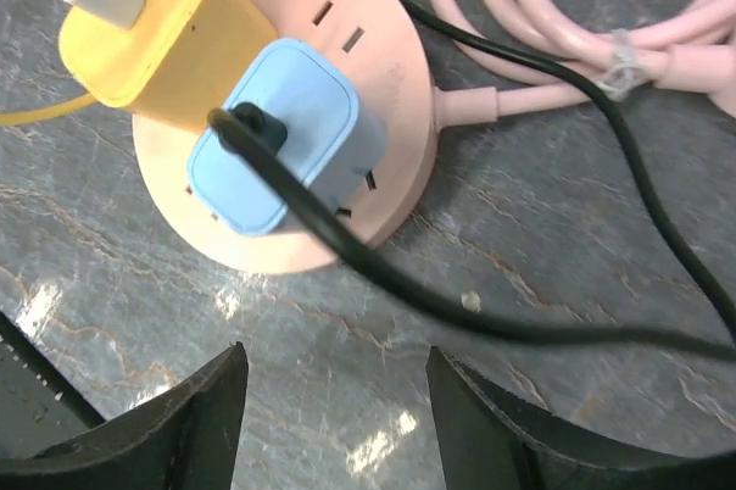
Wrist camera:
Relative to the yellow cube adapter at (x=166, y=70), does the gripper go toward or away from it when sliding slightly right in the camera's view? Away from
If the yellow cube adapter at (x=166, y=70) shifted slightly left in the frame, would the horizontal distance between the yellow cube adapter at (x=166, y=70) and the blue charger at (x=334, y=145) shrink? No
